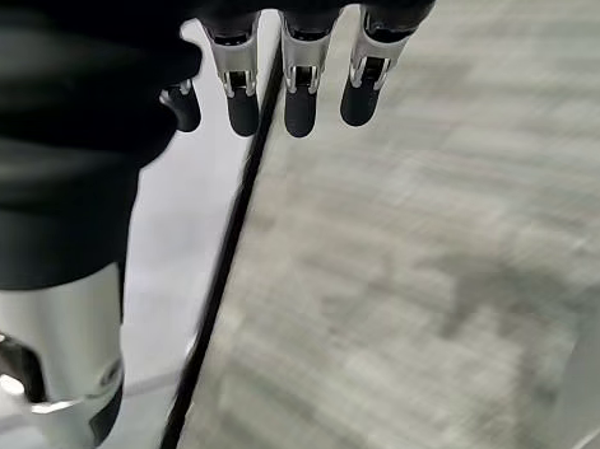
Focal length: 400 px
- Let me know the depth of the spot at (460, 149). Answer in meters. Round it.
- approx. 0.68 m
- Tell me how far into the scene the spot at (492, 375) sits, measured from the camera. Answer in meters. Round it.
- approx. 0.63 m
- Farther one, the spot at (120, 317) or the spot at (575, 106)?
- the spot at (575, 106)
